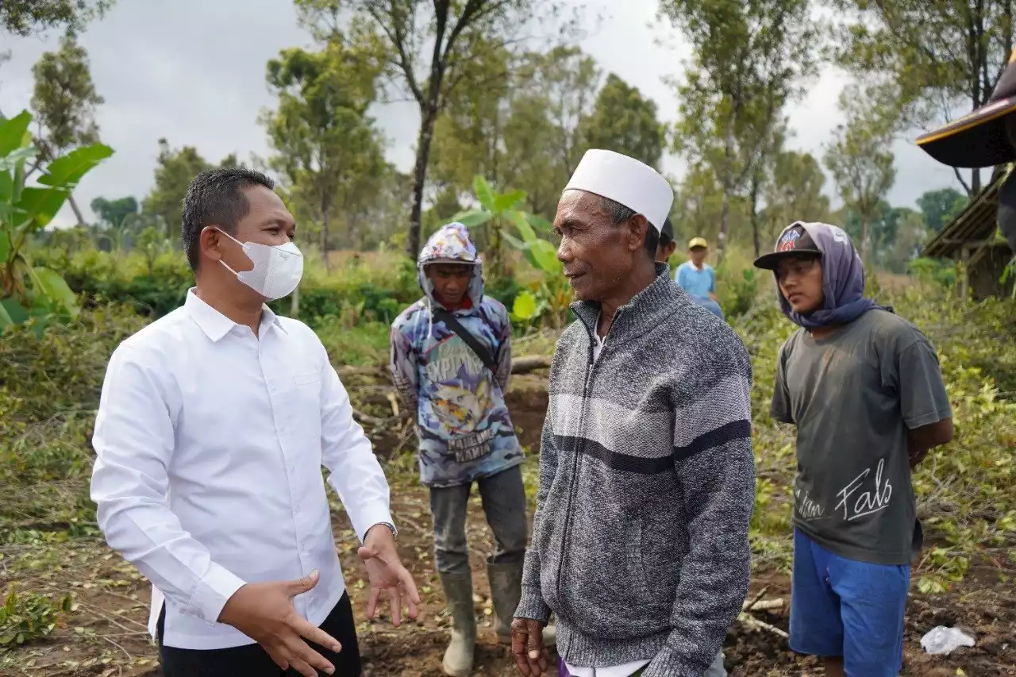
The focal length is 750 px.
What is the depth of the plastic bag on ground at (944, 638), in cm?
338.3
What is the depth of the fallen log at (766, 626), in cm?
352.7
